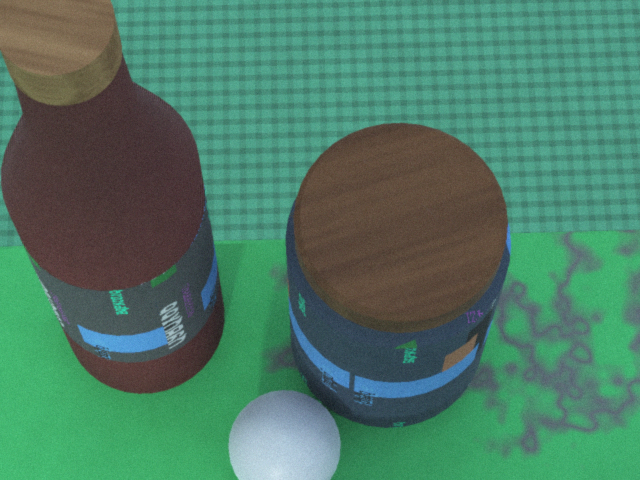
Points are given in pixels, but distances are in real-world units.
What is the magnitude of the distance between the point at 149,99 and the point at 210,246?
84 mm

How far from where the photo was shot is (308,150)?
1.518 m

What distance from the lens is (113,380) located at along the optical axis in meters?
0.606

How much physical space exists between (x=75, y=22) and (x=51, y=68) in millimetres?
14

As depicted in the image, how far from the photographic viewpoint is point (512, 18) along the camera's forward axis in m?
1.567

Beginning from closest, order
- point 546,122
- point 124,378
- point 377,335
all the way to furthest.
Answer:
1. point 377,335
2. point 124,378
3. point 546,122

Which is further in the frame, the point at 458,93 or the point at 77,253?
the point at 458,93

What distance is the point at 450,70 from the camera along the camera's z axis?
1.547 m

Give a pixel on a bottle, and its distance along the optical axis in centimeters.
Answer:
[108, 200], 46.8 centimeters

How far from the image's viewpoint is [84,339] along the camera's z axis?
1.862ft

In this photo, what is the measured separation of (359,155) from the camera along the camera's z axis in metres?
0.518

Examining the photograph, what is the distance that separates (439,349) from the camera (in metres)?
0.525

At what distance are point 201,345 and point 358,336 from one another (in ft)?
0.324

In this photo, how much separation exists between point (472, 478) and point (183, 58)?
998 millimetres

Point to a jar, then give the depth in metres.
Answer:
[394, 272], 0.504 metres

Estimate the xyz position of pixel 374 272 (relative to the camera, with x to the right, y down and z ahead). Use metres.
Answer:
(0.017, 0.010, 0.504)

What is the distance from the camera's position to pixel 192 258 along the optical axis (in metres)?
0.524

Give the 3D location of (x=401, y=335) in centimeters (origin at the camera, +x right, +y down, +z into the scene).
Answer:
(2.5, 3.0, 51.5)

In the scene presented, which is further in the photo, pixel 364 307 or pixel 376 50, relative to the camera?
pixel 376 50
